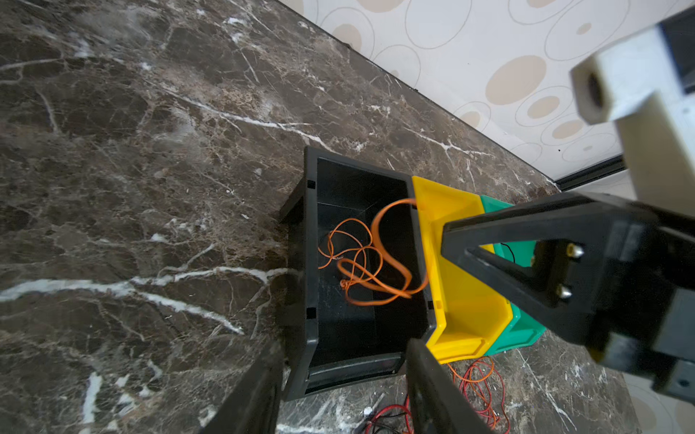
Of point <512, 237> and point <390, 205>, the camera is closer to point <512, 237>.
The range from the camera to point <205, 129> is 0.245 meters.
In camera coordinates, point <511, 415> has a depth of 0.327 meters.
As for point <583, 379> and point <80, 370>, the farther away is point <583, 379>.
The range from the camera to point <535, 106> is 0.542 meters.
